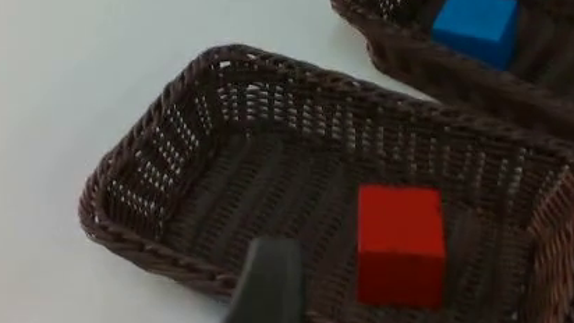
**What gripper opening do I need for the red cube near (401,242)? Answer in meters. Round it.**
It's about 0.05 meters across.

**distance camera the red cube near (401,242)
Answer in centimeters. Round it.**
The depth is 48 centimeters.

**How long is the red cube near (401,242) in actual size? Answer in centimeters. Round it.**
About 7 centimeters, I think.

